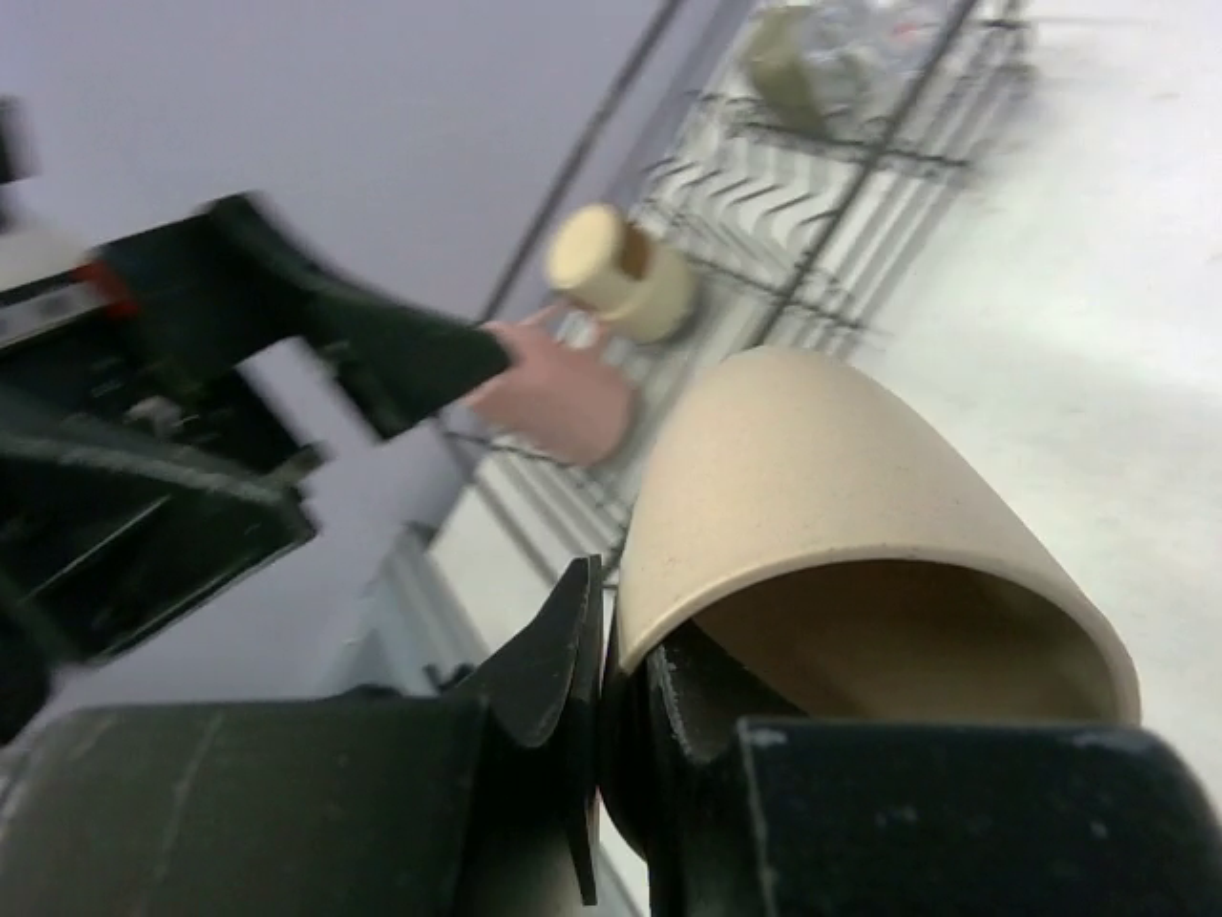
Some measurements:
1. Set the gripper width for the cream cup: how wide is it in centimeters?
7.1 cm.
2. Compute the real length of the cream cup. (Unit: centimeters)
11.0 cm.
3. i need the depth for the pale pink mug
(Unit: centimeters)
50.4 cm.
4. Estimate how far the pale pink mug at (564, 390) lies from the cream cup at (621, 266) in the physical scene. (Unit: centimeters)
9.0 cm.
